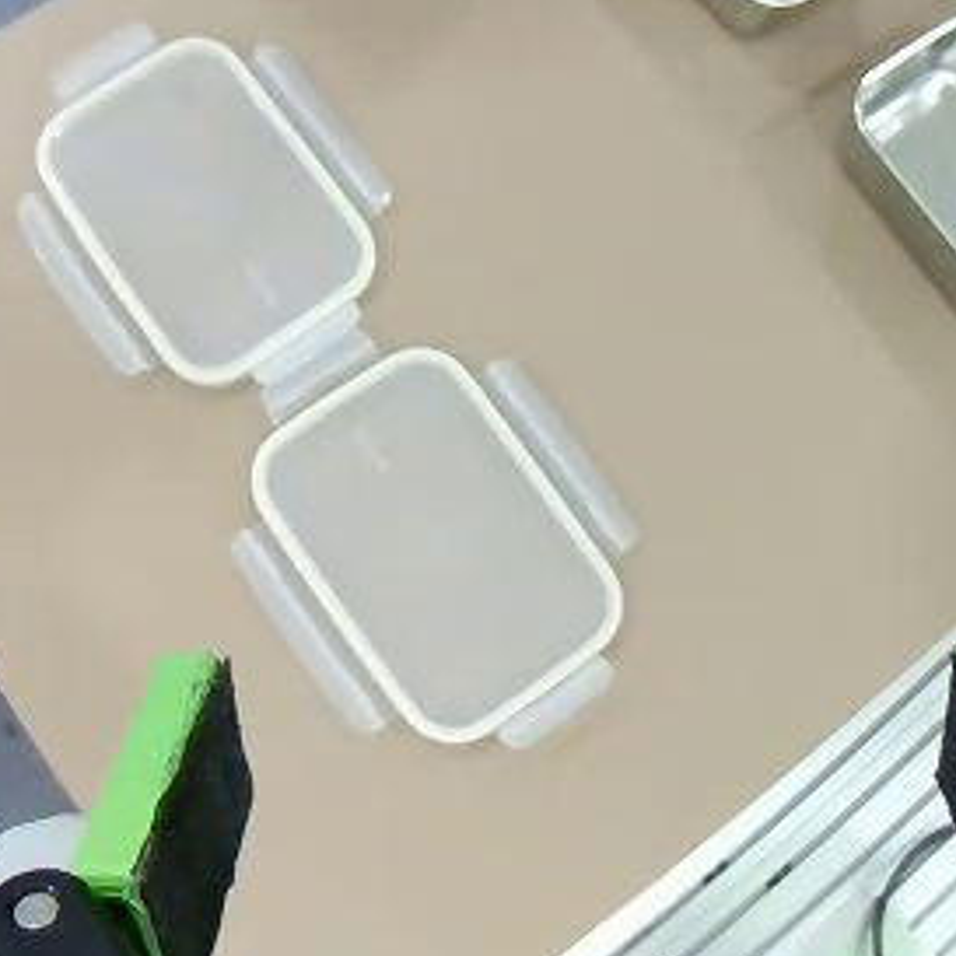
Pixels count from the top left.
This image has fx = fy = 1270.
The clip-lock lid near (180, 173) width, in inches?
Somewhere near 5.1 inches.
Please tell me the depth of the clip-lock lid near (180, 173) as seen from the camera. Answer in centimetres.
Approximately 66.9 centimetres.
